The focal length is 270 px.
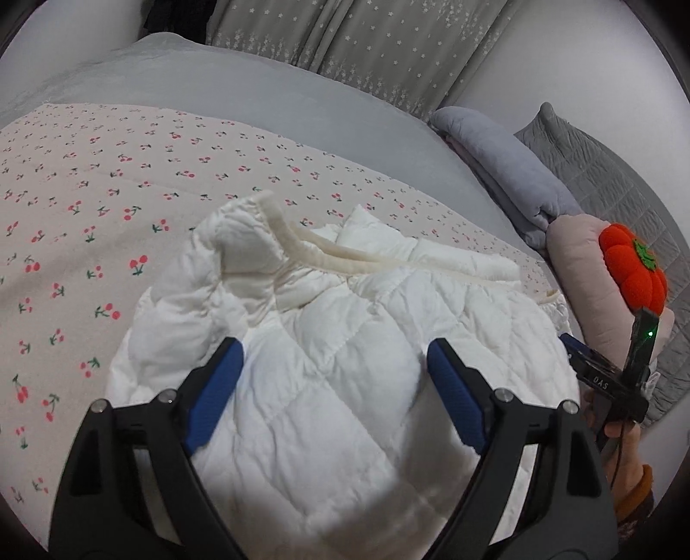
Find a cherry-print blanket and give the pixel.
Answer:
(87, 194)

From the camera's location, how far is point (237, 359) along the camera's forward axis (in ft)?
0.331

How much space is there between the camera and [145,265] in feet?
0.504

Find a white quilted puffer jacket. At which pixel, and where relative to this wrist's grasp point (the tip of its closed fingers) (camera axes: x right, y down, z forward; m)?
[328, 345], offset (-0.002, -0.005, -0.018)

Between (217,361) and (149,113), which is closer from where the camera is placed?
(217,361)

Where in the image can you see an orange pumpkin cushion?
(635, 268)

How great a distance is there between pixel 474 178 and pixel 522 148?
27.0cm

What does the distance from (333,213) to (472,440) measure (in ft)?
0.812

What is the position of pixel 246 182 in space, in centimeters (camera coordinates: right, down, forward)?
(-9.3, -9.7, 25.5)

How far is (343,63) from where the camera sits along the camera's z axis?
1375 mm

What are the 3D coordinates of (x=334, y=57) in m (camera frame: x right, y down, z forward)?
(-0.007, -1.449, 1.328)

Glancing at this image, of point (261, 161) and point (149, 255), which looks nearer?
point (149, 255)

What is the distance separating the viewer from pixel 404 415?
0.094 metres

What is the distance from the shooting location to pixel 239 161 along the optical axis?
0.277 metres

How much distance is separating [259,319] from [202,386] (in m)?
0.056

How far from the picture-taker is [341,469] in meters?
0.080

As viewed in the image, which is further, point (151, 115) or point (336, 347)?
point (151, 115)

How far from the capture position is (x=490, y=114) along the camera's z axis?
50.47 inches

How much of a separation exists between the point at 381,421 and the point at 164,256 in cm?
17.5

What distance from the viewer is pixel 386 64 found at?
1.356m
